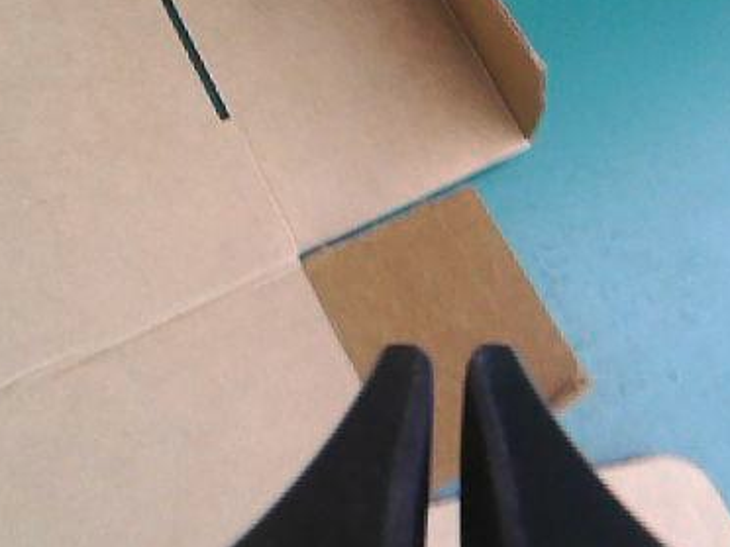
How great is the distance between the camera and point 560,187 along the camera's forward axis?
394mm

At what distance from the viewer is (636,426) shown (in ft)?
1.239

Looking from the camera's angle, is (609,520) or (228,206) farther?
(228,206)

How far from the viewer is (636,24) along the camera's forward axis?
42.0 cm

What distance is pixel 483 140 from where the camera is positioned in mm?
392

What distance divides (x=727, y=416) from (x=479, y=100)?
0.160 metres

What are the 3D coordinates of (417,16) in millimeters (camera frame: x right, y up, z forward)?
(22, 108, 399)

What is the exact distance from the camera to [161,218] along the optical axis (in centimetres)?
36.0

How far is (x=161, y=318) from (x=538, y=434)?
27.0 cm

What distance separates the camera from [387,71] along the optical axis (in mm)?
391

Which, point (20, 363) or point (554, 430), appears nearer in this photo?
point (554, 430)

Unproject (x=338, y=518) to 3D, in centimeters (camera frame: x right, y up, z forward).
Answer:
(-0.2, -2.0, 8.3)

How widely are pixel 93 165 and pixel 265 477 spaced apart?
0.418 feet

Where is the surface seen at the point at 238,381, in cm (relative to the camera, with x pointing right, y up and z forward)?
(-4.4, -3.7, 35.2)

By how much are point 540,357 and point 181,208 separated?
0.481 feet

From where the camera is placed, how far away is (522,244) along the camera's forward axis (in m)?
0.386

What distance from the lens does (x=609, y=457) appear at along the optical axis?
0.373 m

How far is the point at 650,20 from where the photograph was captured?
421 millimetres

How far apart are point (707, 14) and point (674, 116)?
0.189ft

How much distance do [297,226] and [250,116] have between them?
0.047 meters
